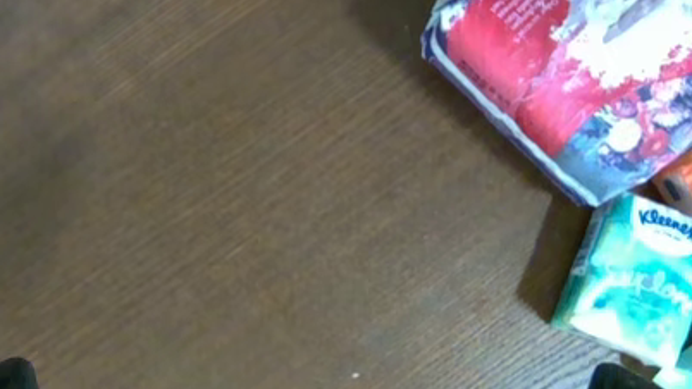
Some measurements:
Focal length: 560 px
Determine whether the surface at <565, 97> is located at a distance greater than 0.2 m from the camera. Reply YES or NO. YES
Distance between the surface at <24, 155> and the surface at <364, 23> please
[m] 0.201
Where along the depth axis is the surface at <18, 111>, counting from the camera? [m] 0.293
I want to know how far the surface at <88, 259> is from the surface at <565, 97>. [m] 0.247
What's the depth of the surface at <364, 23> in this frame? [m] 0.317
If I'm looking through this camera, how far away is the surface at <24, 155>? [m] 0.289
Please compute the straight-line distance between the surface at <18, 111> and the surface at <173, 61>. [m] 0.089
